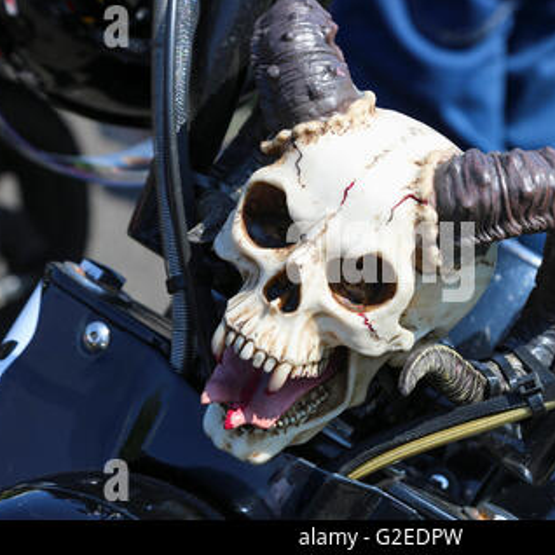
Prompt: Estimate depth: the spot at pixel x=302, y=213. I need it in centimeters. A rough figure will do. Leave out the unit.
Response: 66

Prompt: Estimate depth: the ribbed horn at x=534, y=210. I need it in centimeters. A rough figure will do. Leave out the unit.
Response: 64

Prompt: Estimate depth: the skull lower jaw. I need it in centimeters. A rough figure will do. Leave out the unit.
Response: 70

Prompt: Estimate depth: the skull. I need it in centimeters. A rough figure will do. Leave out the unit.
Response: 66

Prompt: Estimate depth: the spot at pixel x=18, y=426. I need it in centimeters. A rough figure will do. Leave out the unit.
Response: 77

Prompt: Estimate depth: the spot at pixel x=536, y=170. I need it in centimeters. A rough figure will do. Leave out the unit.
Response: 63

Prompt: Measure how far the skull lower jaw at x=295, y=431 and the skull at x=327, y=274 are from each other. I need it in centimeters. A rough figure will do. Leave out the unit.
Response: 9

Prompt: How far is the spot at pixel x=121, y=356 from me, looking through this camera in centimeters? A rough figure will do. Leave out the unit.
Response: 77

